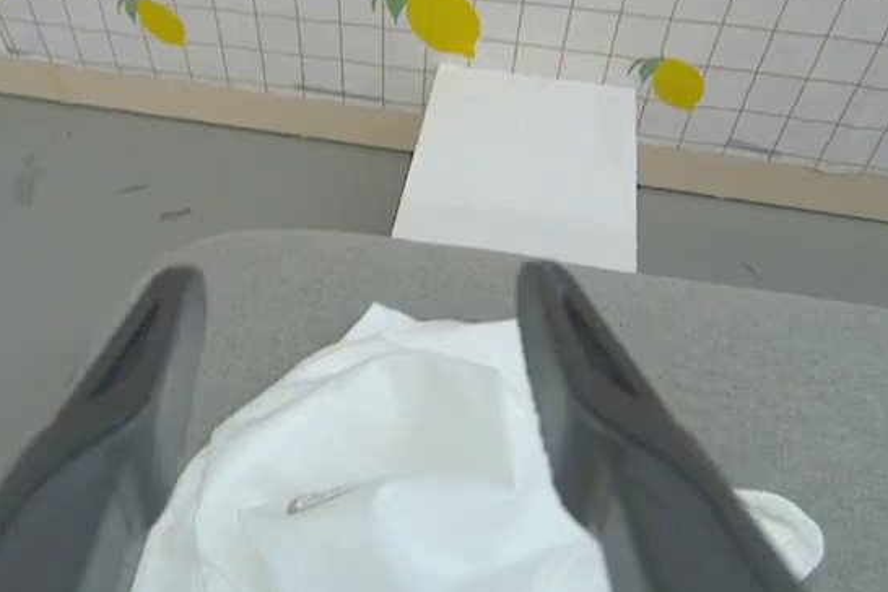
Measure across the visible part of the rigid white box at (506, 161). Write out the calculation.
True size ~ 21.7 cm
Edges: (416, 148), (636, 181)
Size in pixels = sqrt((636 - 416)**2 + (181 - 148)**2) = 222 px
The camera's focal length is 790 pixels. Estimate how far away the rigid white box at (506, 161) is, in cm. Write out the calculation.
Distance = focal length * true size / size in pixels = 790 * 21.7 / 222 = 77.2 cm
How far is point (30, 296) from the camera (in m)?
0.889
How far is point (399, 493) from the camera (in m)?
0.245
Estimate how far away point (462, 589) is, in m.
0.231
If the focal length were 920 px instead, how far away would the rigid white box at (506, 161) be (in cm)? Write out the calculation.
Distance = focal length * true size / size in pixels = 920 * 21.7 / 222 = 89.9 cm
